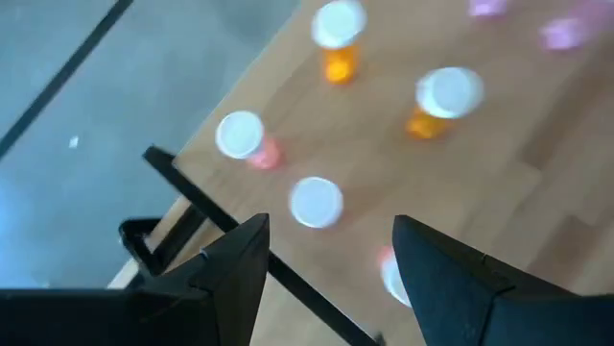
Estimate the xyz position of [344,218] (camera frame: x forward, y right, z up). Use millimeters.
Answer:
(219, 25, -30)

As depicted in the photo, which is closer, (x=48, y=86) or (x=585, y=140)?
(x=585, y=140)

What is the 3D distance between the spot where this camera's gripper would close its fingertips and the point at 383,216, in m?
0.114

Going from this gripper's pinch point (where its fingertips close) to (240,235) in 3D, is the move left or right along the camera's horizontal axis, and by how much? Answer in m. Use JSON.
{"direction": "left", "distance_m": 0.029}

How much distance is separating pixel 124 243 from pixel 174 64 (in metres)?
1.228

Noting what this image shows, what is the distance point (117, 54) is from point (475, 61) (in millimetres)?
1627

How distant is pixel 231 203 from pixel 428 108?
148mm

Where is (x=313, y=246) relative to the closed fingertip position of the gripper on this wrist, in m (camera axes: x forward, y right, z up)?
(0.109, -0.007, -0.031)

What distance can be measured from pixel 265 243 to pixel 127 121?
4.960 feet

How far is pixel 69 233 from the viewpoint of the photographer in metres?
1.324

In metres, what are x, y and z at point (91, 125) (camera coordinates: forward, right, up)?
(1.380, -0.975, 0.225)

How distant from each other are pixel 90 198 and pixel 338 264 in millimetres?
1475

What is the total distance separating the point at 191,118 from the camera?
1318mm

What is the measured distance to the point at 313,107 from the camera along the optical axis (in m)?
0.233

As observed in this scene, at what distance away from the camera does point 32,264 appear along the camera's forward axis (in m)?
1.329

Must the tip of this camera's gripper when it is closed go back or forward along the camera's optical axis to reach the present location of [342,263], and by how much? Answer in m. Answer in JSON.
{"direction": "forward", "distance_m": 0.105}

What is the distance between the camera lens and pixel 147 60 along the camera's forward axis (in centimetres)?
138.9

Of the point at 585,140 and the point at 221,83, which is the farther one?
the point at 221,83

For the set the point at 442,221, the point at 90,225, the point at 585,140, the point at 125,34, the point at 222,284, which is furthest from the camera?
the point at 125,34

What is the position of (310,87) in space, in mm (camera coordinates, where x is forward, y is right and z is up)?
(236, 1, 67)

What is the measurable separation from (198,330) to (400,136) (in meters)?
0.197

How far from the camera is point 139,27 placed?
142.0cm

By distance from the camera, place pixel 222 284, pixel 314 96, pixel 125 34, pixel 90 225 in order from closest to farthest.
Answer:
pixel 222 284 → pixel 314 96 → pixel 90 225 → pixel 125 34

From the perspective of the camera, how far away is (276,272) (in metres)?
0.188

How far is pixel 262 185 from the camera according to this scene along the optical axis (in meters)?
0.229

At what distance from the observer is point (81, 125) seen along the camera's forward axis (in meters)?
1.387
